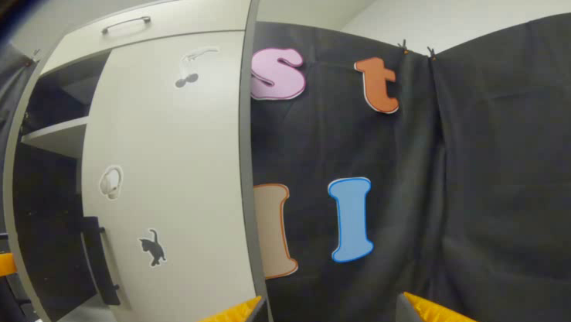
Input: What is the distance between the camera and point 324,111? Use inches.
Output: 30.5 inches
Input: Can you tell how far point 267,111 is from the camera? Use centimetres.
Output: 73.1 centimetres
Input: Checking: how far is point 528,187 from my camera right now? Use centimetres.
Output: 49.4 centimetres
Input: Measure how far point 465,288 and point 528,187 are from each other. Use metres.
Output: 0.476 metres
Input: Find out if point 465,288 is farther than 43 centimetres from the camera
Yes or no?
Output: yes
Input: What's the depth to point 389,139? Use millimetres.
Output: 814 millimetres
